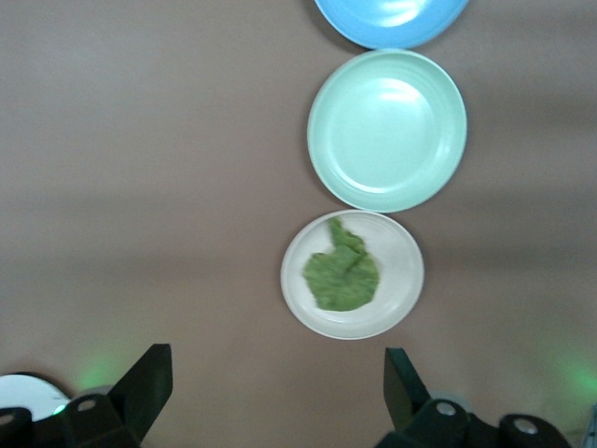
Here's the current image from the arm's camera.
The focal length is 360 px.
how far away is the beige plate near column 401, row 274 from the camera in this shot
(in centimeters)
The beige plate near column 401, row 274 sits 52.6 centimeters from the camera.

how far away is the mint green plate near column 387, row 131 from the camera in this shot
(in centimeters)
The mint green plate near column 387, row 131 sits 46.7 centimeters from the camera.

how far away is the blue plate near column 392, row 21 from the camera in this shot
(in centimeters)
The blue plate near column 392, row 21 sits 42.8 centimeters from the camera.

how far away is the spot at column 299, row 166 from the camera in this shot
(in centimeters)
The spot at column 299, row 166 sits 48.5 centimeters from the camera.

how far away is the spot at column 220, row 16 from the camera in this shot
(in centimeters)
The spot at column 220, row 16 sits 43.2 centimeters from the camera.

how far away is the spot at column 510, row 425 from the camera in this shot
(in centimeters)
The spot at column 510, row 425 sits 9.6 centimeters from the camera.

